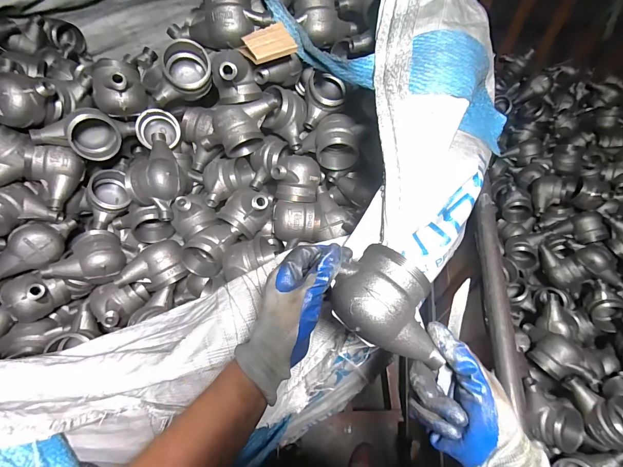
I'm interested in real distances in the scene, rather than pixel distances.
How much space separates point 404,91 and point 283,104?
0.798 ft

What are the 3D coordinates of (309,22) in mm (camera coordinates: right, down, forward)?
(-4, -372, 580)

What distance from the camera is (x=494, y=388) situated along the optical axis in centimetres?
29.9

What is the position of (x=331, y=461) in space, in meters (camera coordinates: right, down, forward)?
(0.063, 0.737, 1.065)

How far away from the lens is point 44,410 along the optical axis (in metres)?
0.432

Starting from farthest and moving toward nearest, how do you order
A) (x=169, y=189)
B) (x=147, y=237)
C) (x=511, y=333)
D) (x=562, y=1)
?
(x=562, y=1)
(x=147, y=237)
(x=169, y=189)
(x=511, y=333)

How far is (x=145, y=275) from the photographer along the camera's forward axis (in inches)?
23.85

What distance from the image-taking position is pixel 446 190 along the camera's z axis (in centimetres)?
47.0

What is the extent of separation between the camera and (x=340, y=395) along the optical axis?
60.4 cm

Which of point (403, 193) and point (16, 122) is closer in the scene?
point (403, 193)

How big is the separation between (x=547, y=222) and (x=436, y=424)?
90.8cm

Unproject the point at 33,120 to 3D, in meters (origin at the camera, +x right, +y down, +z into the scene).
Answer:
(-0.451, -0.183, 0.535)

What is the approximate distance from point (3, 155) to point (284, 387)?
23.07 inches

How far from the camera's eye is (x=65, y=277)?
1.906ft

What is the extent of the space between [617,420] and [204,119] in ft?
3.238

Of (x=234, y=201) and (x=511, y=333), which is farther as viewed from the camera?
(x=234, y=201)

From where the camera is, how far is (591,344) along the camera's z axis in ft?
2.827

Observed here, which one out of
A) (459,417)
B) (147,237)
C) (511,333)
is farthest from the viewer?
(147,237)

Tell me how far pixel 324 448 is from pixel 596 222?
1.045 metres

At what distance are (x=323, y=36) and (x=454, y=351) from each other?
55.6cm

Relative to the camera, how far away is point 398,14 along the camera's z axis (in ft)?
1.550

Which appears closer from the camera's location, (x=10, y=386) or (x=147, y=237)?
(x=10, y=386)

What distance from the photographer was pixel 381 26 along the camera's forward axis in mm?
474
